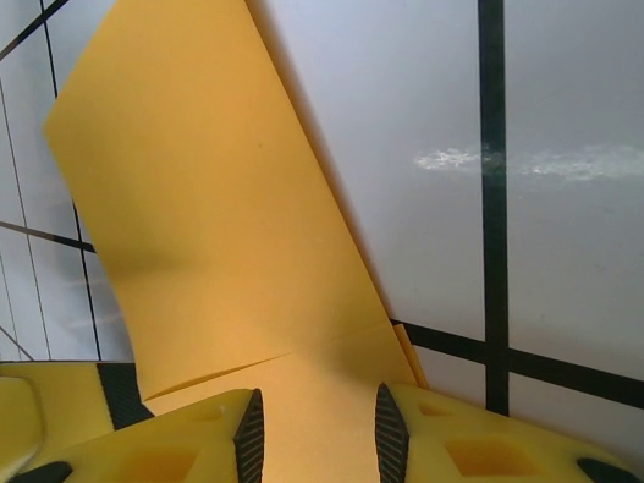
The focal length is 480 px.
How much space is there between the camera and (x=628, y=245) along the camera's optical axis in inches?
2.46

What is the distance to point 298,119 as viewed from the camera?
0.10 metres

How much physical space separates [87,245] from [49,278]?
0.08 meters

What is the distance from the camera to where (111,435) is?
7.1 centimetres

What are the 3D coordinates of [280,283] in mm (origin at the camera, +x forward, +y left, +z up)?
(108, 9, -9)

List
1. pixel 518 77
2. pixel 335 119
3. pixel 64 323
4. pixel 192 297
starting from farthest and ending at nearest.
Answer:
pixel 64 323, pixel 192 297, pixel 335 119, pixel 518 77

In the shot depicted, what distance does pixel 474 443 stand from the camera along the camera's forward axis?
0.233 feet

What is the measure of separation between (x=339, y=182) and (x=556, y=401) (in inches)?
2.10

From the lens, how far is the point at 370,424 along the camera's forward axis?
0.10 metres

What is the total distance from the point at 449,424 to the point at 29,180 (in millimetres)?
271

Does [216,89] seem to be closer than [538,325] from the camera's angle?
No

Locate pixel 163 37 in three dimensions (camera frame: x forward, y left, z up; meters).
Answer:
(0.120, 0.040, 0.052)

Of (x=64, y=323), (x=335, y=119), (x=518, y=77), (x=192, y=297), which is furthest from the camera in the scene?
(x=64, y=323)

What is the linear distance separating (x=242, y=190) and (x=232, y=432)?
0.184 feet

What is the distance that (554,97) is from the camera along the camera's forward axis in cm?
6.5

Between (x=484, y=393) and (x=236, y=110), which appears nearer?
(x=484, y=393)

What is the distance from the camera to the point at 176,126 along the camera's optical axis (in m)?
0.12

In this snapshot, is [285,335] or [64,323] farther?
[64,323]

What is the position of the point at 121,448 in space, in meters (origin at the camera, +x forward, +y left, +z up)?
(0.068, 0.028, -0.029)

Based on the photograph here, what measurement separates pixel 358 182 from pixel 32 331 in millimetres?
329

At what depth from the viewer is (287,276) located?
0.11 metres

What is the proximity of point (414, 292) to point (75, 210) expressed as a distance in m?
0.18

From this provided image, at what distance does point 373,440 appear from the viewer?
9.9cm
